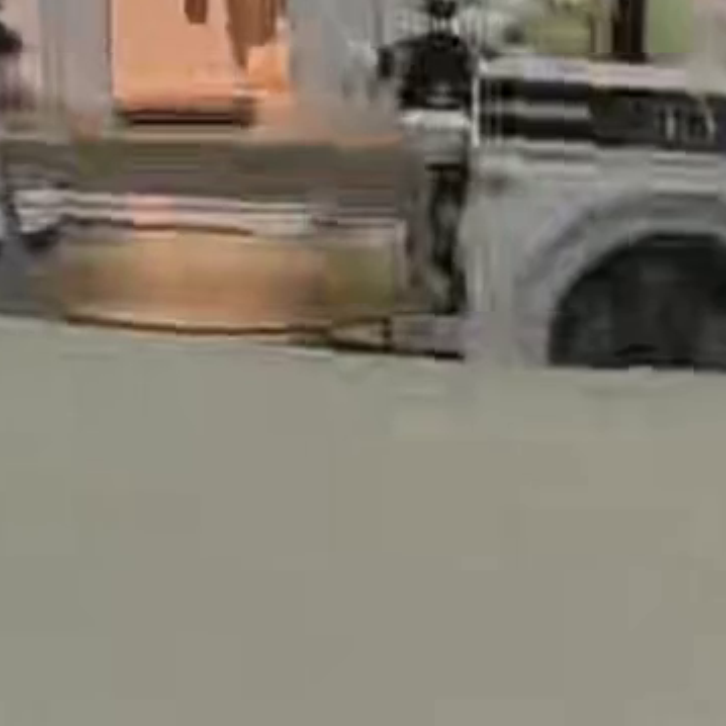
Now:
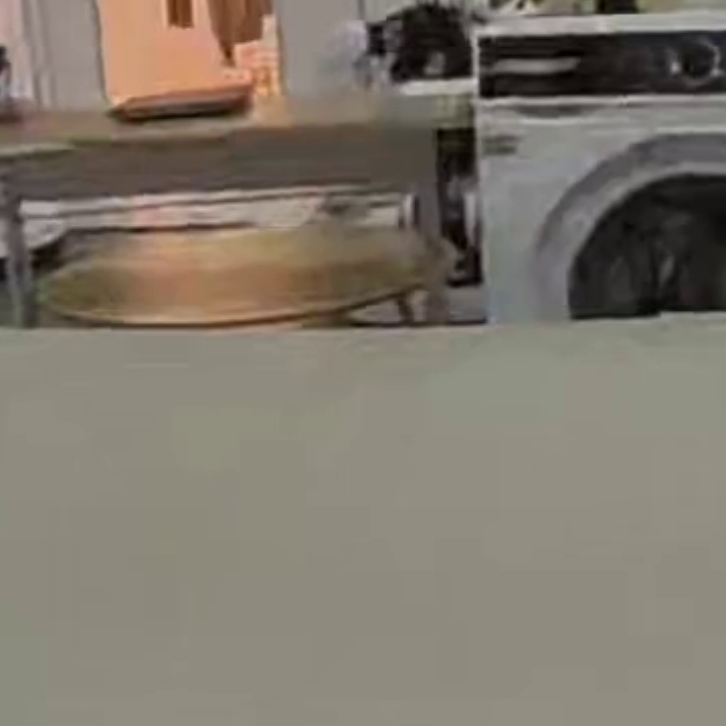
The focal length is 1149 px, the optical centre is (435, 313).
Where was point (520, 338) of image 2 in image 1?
[502, 375]
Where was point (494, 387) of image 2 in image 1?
[477, 419]
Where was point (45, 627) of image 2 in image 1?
[15, 616]
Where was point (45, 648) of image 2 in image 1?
[13, 635]
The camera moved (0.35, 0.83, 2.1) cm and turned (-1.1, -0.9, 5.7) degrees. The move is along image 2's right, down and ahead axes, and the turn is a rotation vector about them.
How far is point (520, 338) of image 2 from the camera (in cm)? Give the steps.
In image 1: (502, 375)
Lens distortion: small
With the camera's turn undone = (502, 375) rotated by (1.1, 0.9, -5.7) degrees = (525, 345)
Parallax in y = 345 - 338 = 7 px, too small to triangulate
Depth by eye ≈ 108.6 cm
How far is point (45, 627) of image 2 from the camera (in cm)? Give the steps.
In image 1: (15, 616)
Lens distortion: too large to triangulate
Depth by eye ≈ 59.1 cm
